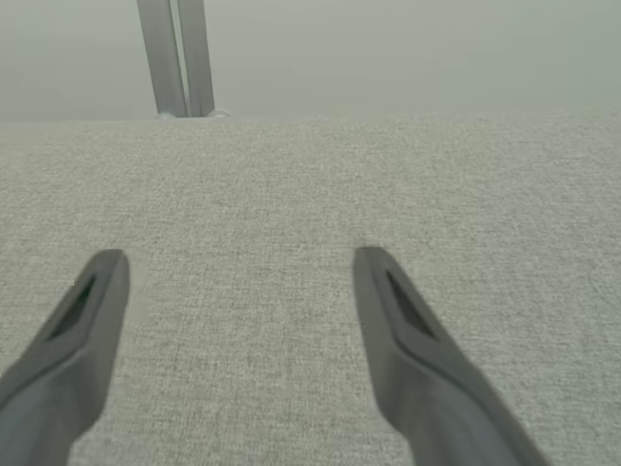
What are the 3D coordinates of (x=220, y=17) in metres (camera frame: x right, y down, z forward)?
(-0.102, -0.248, 0.636)

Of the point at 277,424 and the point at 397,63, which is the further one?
the point at 397,63

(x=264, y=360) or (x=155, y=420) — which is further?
(x=264, y=360)

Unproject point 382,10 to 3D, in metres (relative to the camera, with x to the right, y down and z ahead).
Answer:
(0.079, -0.244, 0.633)

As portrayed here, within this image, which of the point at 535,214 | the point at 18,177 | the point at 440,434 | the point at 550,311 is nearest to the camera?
the point at 440,434

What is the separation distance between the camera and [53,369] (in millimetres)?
76

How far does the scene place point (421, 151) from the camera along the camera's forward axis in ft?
1.122

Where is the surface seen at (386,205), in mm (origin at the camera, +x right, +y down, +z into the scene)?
(37, -14, 289)

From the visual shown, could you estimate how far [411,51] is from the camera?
660mm

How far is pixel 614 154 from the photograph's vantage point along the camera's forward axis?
33.9 cm

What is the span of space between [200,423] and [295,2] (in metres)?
0.545

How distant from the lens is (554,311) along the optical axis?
9.11 inches

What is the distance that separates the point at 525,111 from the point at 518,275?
0.605 ft

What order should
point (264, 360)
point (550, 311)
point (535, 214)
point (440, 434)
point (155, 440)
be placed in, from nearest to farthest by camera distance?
point (440, 434) → point (155, 440) → point (264, 360) → point (550, 311) → point (535, 214)

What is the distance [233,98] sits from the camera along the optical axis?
0.694m

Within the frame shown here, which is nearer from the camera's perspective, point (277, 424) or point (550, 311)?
point (277, 424)

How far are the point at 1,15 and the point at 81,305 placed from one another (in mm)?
688

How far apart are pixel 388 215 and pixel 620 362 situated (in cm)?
11.0

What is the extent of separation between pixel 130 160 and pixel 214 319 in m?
0.154

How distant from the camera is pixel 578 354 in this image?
0.215 m

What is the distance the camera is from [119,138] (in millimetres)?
366

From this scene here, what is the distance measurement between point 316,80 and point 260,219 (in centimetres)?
44.1

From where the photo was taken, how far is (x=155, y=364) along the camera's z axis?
20.3 cm
